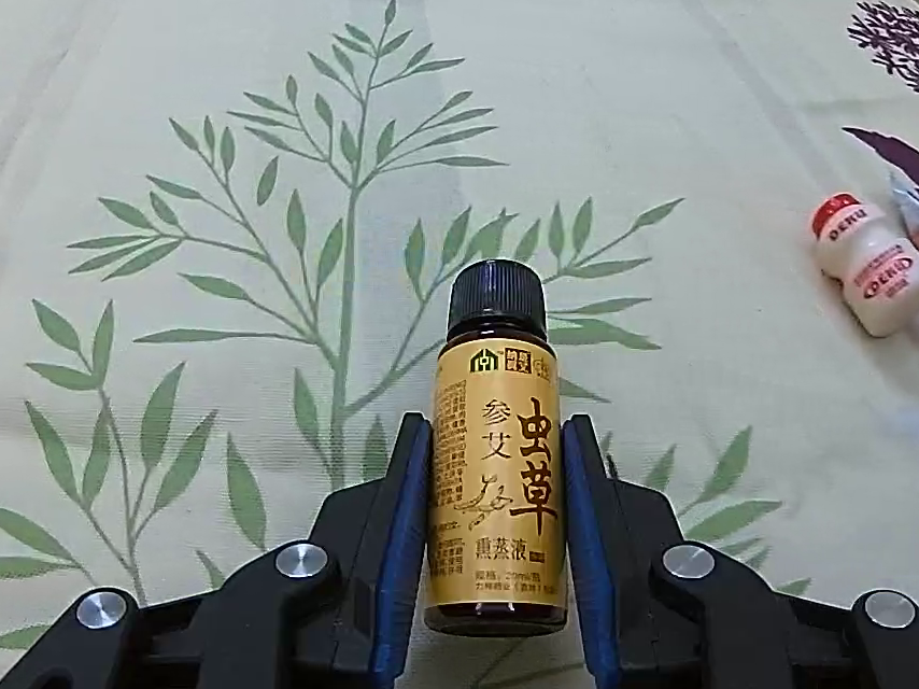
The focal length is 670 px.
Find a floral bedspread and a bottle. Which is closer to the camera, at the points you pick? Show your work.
Floral bedspread: pixel (75, 270), depth ≈ 15.8 cm
Bottle: pixel (494, 543), depth ≈ 9.5 cm
Comparison: 9.5 < 15.8
Closer: bottle
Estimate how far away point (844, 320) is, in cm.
17.1
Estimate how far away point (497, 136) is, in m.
0.210
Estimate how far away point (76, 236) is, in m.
0.167
